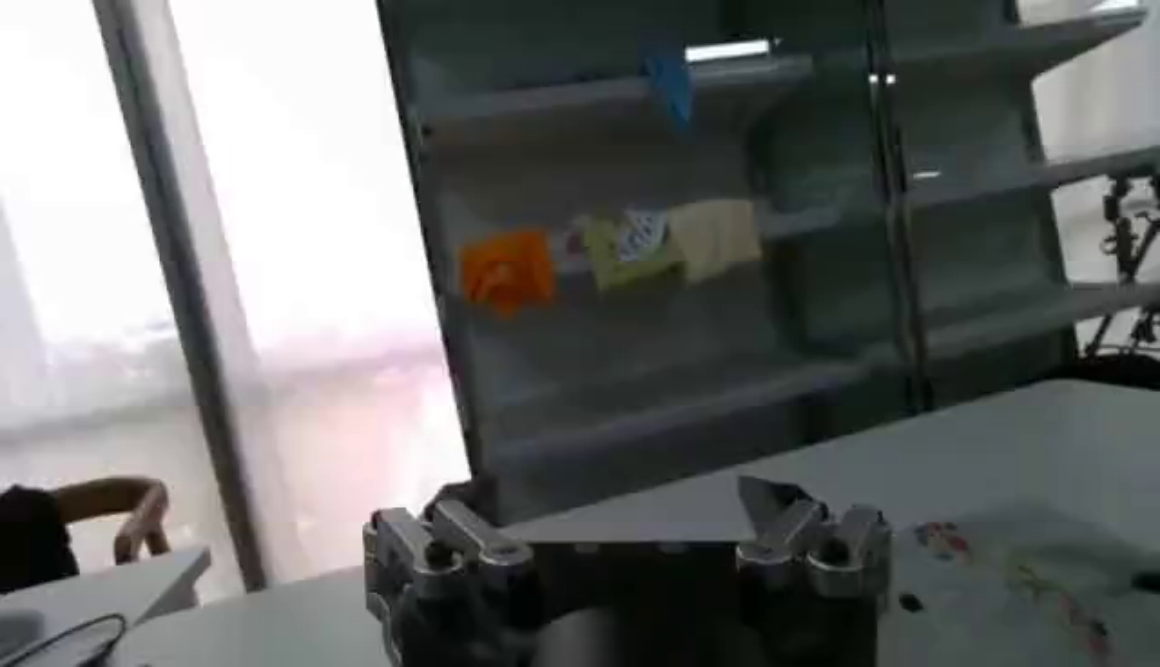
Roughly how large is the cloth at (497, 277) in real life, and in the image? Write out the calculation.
Actual size ≈ 18.3 cm
Opposite edges: (463, 288), (551, 260)
Size in pixels = √((551 - 463)² + (288 - 260)²) = 92 px
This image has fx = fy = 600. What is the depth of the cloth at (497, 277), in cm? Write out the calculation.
Depth = focal length × actual size / size in pixels = 600 × 18.3 / 92 = 119.3 cm
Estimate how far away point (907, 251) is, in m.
1.259
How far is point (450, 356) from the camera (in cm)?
155.0
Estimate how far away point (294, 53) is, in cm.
162.3
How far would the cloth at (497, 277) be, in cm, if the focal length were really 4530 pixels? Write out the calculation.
Depth = focal length × actual size / size in pixels = 4530 × 18.3 / 92 = 901.1 cm
